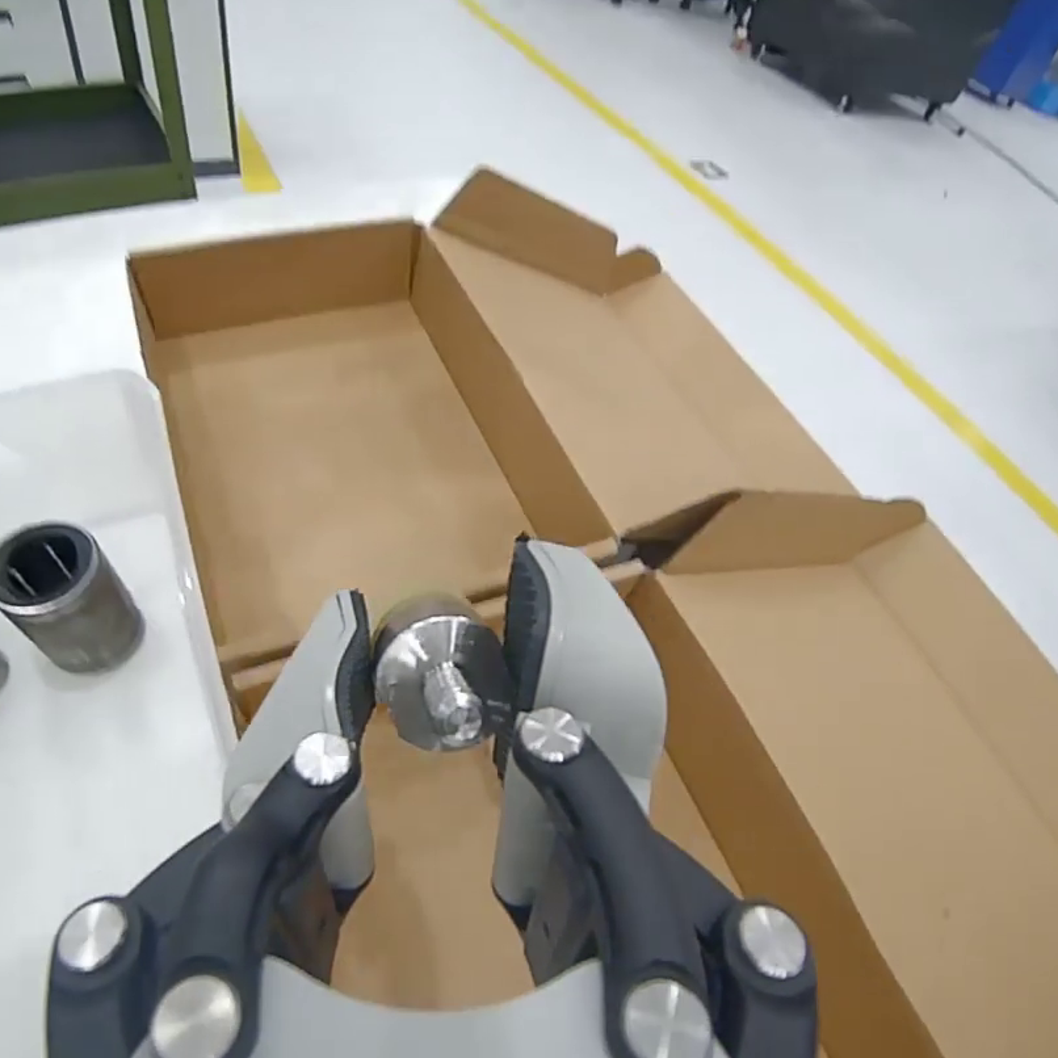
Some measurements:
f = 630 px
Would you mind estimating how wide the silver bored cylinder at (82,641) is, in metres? 0.051 metres.
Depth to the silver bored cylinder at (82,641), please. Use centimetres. 30.8 centimetres.
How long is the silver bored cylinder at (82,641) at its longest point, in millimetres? 82 millimetres.
